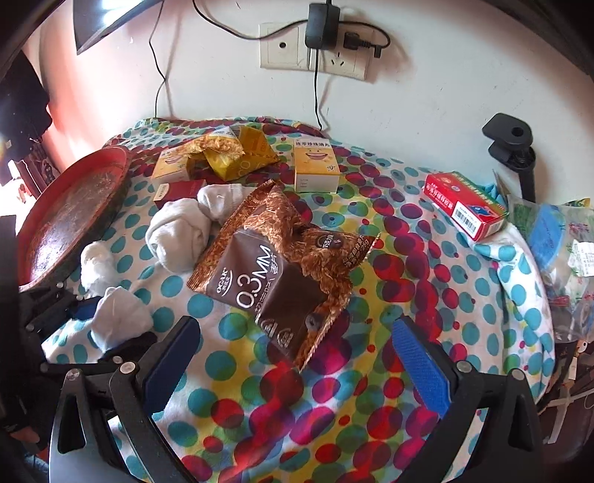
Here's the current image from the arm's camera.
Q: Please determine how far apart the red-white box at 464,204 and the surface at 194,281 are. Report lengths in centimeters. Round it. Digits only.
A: 30
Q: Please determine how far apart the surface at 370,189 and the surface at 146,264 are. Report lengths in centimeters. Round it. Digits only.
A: 28
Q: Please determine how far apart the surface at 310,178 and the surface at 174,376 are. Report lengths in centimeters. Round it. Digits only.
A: 23
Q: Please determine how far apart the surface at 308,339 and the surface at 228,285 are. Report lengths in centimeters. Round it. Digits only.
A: 7
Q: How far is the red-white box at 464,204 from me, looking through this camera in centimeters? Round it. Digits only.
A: 21
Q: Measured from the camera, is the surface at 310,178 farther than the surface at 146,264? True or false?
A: True
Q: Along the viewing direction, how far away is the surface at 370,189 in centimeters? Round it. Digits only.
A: 28
